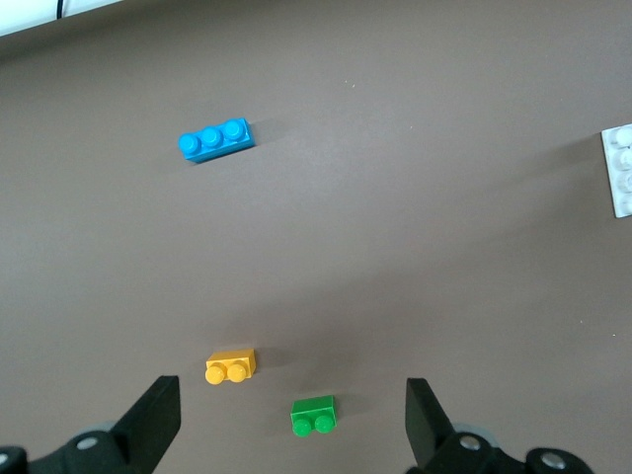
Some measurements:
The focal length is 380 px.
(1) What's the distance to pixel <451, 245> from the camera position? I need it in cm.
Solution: 56.2
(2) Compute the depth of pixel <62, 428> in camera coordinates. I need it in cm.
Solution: 60.0
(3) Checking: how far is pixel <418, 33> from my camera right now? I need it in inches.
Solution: 21.2
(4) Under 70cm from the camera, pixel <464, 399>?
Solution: yes
